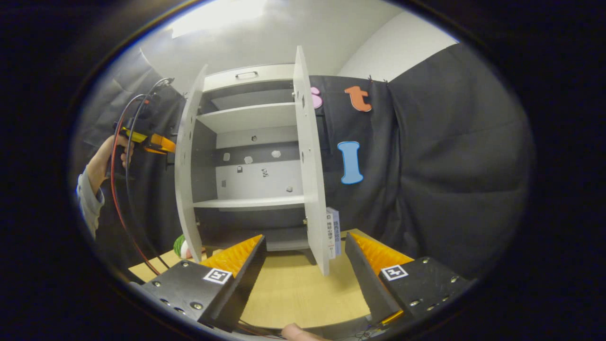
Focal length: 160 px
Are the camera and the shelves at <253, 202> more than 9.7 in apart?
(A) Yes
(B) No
(A) Yes
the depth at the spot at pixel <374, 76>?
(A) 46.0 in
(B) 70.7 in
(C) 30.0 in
(A) 46.0 in
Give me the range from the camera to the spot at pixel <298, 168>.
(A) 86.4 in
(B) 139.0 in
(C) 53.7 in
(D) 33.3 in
(D) 33.3 in
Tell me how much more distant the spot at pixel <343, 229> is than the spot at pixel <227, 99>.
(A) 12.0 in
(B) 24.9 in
(A) 12.0 in
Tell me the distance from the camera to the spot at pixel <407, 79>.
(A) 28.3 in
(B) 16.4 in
(A) 28.3 in
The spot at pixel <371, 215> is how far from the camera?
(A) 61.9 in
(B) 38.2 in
(B) 38.2 in
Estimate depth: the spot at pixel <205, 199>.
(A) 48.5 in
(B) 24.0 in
(B) 24.0 in
